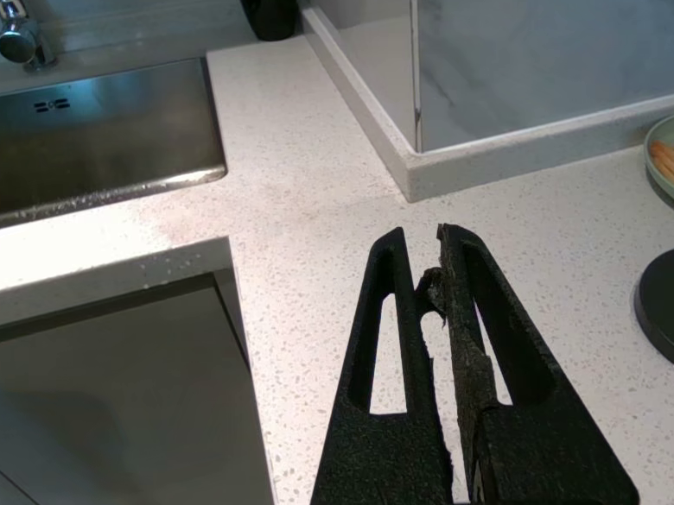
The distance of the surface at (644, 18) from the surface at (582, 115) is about 0.100 metres.
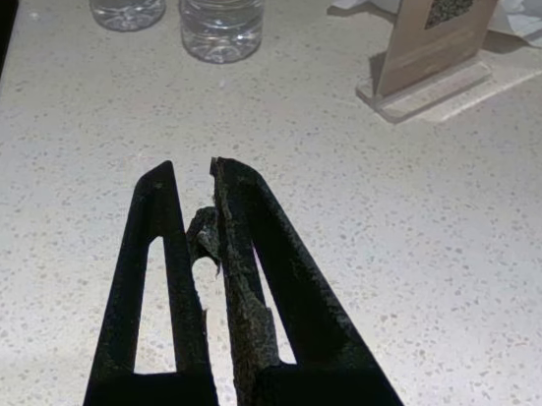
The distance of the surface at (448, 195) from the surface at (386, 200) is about 0.040 metres.
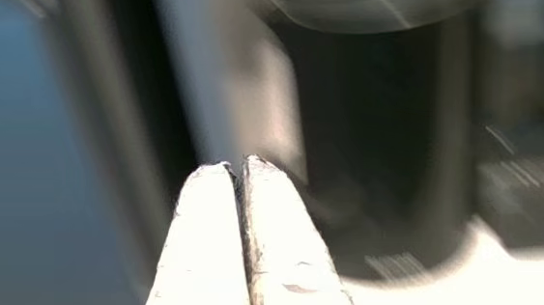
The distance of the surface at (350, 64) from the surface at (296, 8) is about 0.055 metres.
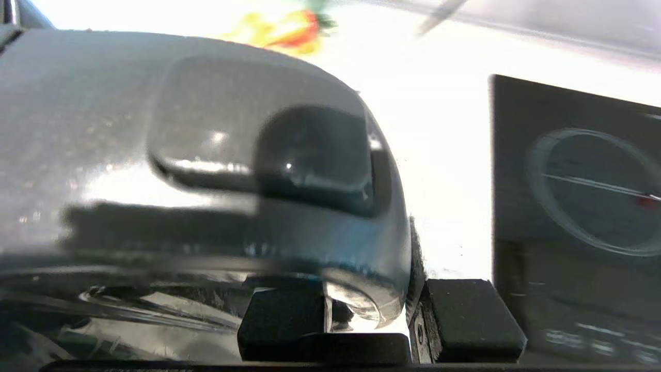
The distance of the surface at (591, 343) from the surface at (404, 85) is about 0.419 metres.
